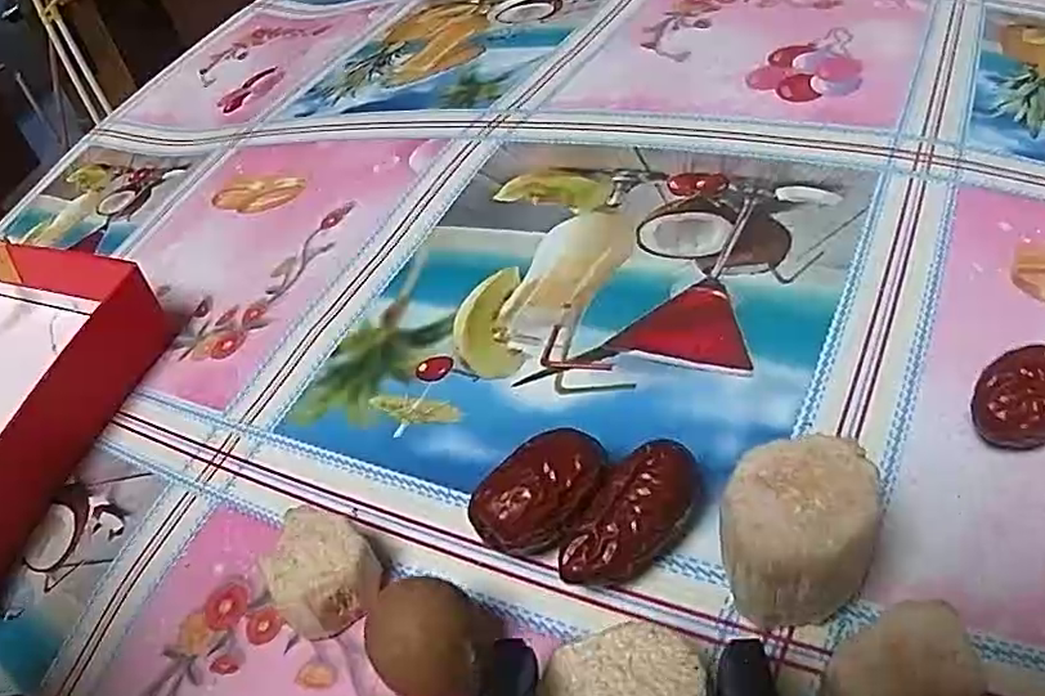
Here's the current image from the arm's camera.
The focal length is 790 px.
1. If a crop box centered on the pale cut fruit chunk at 803,497 were slid until it was centered on the date at 646,497, would it slide left or right?
A: right
B: left
B
2. In this photo, which edge of the pale cut fruit chunk at 803,497 faces toward the date at 646,497: left or right?
A: left
B: right
A
